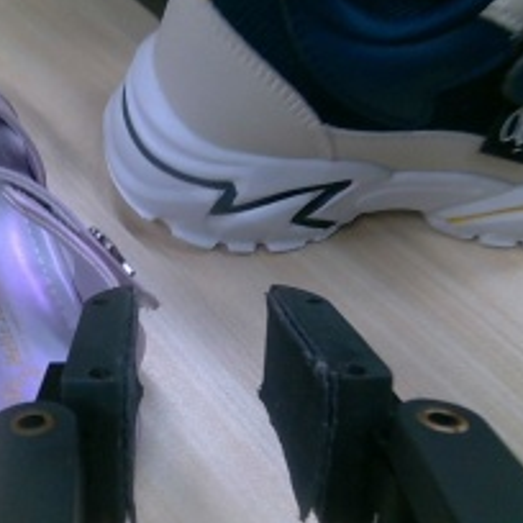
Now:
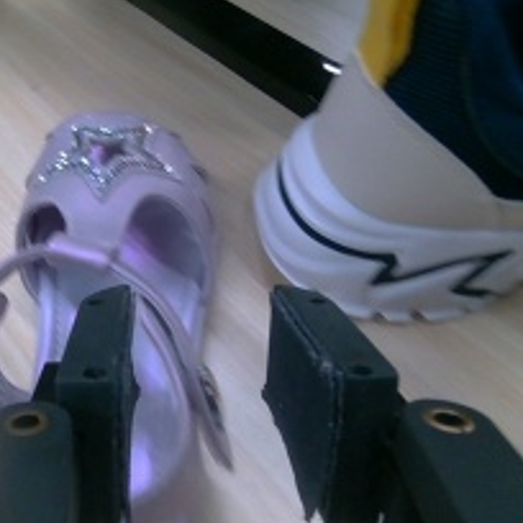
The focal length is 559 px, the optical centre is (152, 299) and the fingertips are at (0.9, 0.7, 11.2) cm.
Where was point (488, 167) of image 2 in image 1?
[315, 93]
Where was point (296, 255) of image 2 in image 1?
[137, 181]
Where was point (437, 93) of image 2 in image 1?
[258, 8]
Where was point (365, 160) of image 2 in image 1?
[198, 80]
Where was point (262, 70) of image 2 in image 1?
out of view
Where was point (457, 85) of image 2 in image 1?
out of view
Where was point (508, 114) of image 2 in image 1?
[329, 33]
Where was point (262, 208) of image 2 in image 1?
[109, 133]
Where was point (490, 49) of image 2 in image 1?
out of view
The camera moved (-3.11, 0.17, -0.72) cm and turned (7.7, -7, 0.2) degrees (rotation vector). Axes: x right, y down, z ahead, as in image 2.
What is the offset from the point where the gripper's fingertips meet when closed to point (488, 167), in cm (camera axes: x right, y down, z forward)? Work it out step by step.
Match in image 1: (315, 93)
Lens distortion: small
With the camera's turn undone = (315, 93) rotated by (-7.7, 7, -0.2) degrees = (383, 167)
Shift in x = 383 - 488 = -105 px
Pixels from centre = 383 - 152 = 231 px
Depth = (focal length · move right - pixels from centre · move ahead) / shift = (559 · (-3.11) - 231 · (-0.72)) / (-105) = (-1738.49 - (-166.32)) / (-105) = -1572.17 / (-105) = 15.0 cm
Right of the camera = (x - centre x) · depth / focal length = (488 - 152) · 15.0 / 559 = 9.0 cm
Down from the camera = (y - centre y) · depth / focal length = (167 - 299) · 15.0 / 559 = -3.5 cm
Offset = (right, down, depth) - fingertips = (9.0, -3.5, 15.0) - (0.9, 0.7, 11.2) = (8.1, -4.2, 3.8) cm
Would closing now pinch that exact spot? no
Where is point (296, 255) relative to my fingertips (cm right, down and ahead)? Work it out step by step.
Match in image 1: (137, 181)
Lens distortion: small
With the camera's turn undone = (137, 181) rotated by (-7.7, 7, -0.2) degrees = (205, 257)
Shift in x = 205 - 296 = -91 px
Pixels from centre = 205 - 152 = 53 px
Depth = (focal length · move right - pixels from centre · move ahead) / shift = (559 · (-3.11) - 53 · (-0.72)) / (-91) = (-1738.49 - (-38.16)) / (-91) = -1700.33 / (-91) = 18.7 cm
Right of the camera = (x - centre x) · depth / focal length = (296 - 152) · 18.7 / 559 = 4.8 cm
Down from the camera = (y - centre y) · depth / focal length = (255 - 299) · 18.7 / 559 = -1.5 cm
Offset = (right, down, depth) - fingertips = (4.8, -1.5, 18.7) - (0.9, 0.7, 11.2) = (3.9, -2.2, 7.5) cm
Would closing now pinch that exact spot? no
